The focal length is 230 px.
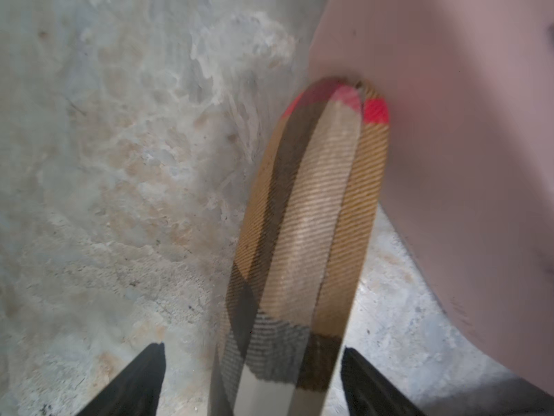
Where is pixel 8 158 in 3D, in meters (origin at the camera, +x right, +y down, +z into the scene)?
(-0.131, -0.023, 0.102)

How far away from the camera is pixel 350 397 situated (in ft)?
0.283

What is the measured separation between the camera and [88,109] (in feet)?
0.347

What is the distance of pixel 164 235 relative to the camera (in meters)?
0.114

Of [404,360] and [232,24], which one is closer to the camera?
[232,24]

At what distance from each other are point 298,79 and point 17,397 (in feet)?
0.710

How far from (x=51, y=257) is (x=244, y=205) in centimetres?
10.2

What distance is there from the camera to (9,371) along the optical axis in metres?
0.107

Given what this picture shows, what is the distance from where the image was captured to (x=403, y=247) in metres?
0.128

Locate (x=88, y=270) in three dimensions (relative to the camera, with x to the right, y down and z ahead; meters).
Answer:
(-0.098, 0.030, 0.110)

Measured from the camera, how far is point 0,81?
100 millimetres

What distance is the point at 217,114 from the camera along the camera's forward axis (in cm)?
11.3

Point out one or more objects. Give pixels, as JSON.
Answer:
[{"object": "plaid case", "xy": [310, 223]}]

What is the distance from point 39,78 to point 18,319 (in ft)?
0.377

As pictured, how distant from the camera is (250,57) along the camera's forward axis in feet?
0.372

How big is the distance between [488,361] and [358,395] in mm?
107

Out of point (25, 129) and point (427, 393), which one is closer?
point (25, 129)

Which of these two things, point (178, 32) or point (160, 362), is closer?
point (160, 362)
